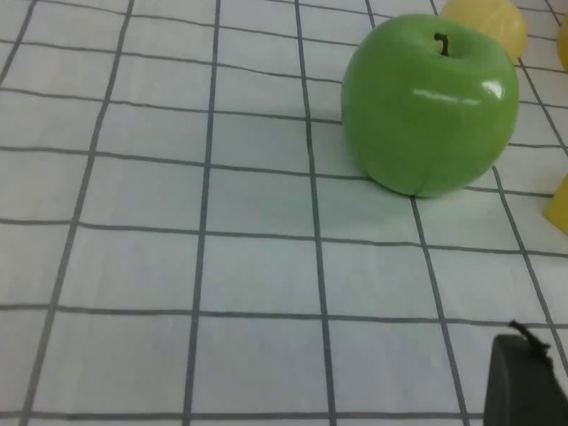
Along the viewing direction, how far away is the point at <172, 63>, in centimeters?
34.6 cm
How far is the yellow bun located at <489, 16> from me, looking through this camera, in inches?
14.7 in
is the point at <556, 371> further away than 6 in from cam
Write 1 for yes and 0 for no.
1
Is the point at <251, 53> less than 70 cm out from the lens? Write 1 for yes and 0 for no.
1
